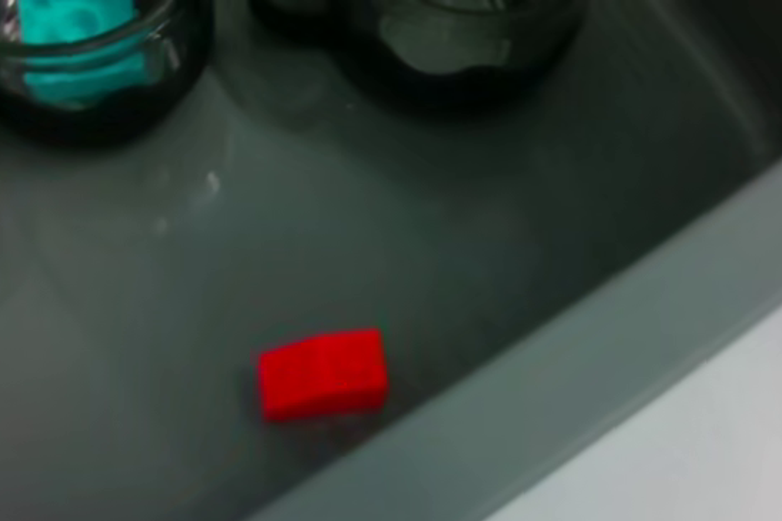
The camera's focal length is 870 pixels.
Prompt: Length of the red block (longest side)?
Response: I'd guess 33 mm.

